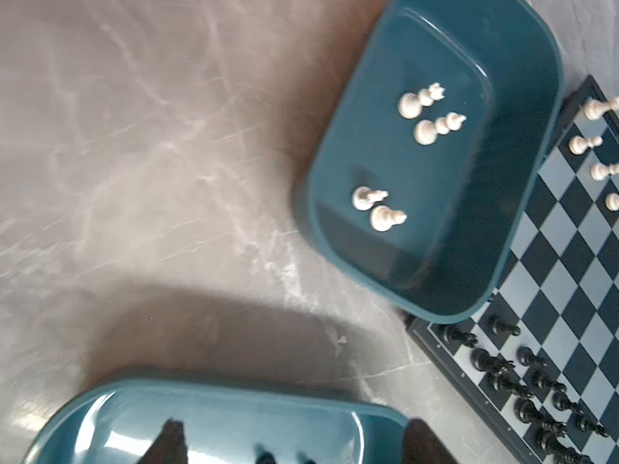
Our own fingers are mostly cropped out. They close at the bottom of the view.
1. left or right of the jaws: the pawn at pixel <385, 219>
Right
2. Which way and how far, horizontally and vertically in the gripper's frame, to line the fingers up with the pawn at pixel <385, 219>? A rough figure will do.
Right: 3 in, then down: 2 in
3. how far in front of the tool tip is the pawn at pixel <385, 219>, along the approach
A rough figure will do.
Approx. 9 in
